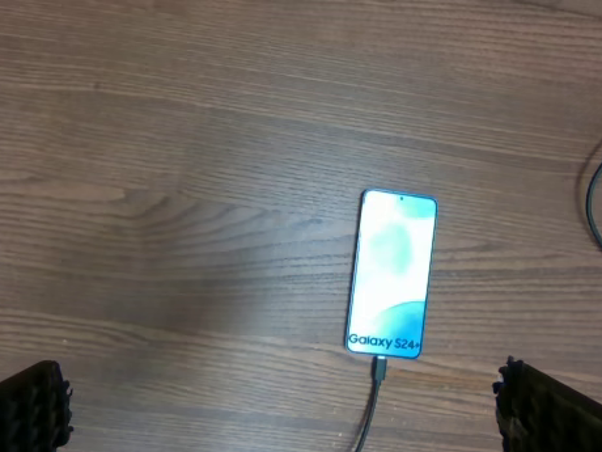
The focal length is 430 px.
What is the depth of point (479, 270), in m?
0.428
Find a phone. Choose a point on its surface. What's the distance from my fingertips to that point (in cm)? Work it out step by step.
Where the fingertips would meet: pixel (267, 387), depth ~ 9.5 cm
Phone: pixel (397, 222), depth ~ 41.2 cm
Forward = object depth - fingertip depth = 41.2 - 9.5 = 31.7 cm
Right of the fingertips ~ 12.2 cm
Down from the fingertips ~ -4.8 cm
Total distance = sqrt(forward**2 + right**2 + down**2) = sqrt(31.7**2 + 12.2**2 + (-4.8)**2) = 34.3 cm
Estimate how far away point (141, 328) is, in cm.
39.3
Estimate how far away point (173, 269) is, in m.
0.397
